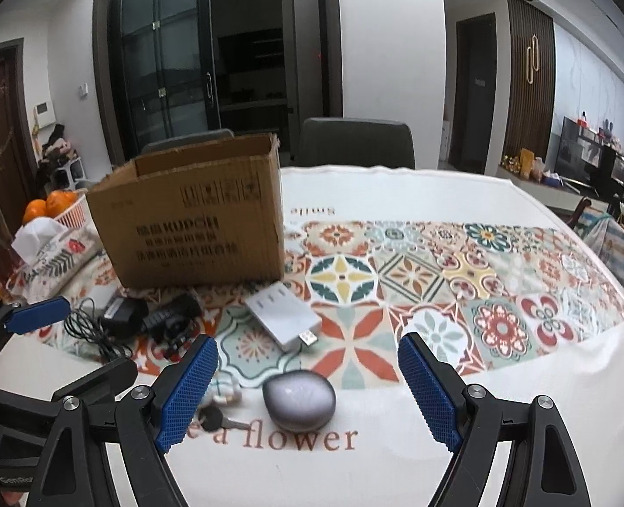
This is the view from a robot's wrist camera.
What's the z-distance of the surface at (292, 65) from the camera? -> 1341 millimetres
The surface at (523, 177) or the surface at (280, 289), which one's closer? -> the surface at (280, 289)
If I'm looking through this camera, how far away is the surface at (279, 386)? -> 187 millimetres
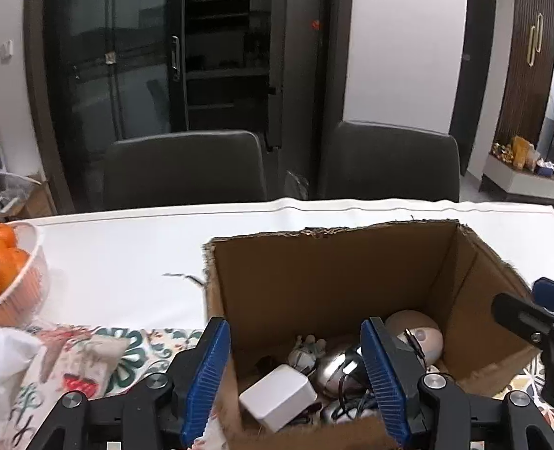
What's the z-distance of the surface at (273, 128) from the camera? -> 1578 millimetres
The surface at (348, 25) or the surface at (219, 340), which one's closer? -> the surface at (219, 340)
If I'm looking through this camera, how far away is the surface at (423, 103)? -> 1272 millimetres
